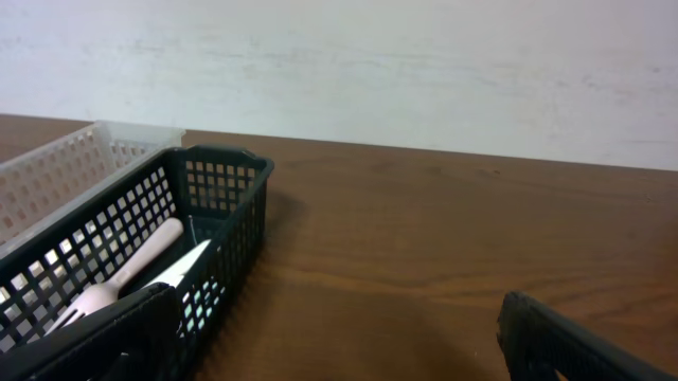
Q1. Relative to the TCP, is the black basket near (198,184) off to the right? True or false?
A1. False.

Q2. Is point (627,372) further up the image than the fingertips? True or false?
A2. False.

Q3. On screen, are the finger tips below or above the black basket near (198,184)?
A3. Below.

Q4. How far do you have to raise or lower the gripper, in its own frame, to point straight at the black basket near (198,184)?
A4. Down by 8.3 centimetres.

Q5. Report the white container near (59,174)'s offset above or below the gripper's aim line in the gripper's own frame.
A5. Down by 6.4 centimetres.

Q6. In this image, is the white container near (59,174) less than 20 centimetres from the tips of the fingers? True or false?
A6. False.

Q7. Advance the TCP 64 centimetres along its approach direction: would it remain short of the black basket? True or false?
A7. False.

